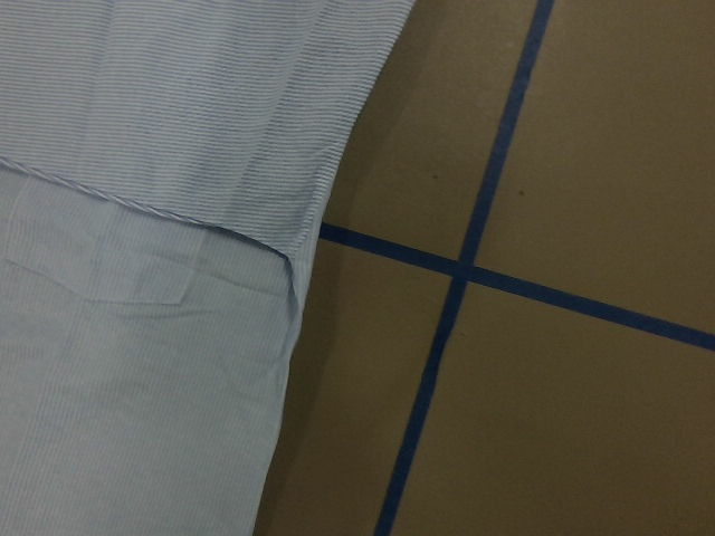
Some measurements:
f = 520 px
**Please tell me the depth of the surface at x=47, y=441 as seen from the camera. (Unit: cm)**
31.5

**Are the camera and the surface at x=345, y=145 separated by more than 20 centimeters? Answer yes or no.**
yes

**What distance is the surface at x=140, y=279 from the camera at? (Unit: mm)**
310

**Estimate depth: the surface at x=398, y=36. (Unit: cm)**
32.2

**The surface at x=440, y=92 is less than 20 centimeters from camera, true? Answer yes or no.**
no

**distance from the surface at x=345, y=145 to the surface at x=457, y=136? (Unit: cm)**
7.1

